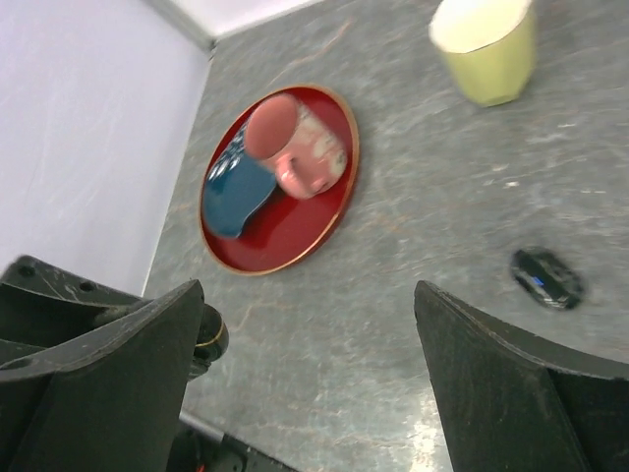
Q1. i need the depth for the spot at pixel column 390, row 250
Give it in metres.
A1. 0.454 metres from the camera.

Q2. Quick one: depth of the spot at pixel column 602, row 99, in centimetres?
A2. Around 37.1 centimetres.

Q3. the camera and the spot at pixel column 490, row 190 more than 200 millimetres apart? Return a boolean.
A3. true

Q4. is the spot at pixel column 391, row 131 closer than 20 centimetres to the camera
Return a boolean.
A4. false

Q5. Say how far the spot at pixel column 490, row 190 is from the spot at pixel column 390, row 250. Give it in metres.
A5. roughly 0.127 metres

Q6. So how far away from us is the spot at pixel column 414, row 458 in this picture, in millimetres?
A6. Maybe 376 millimetres.

